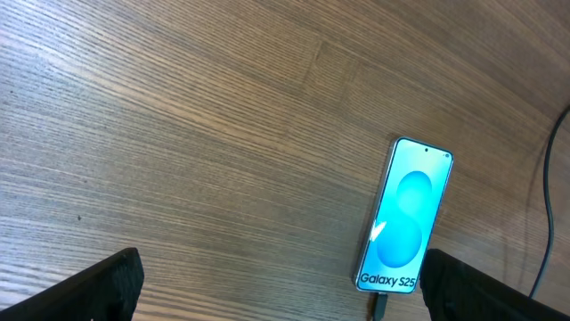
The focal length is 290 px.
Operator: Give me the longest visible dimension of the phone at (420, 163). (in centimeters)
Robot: 14.5 centimeters
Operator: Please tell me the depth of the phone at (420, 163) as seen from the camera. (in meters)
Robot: 0.266 meters
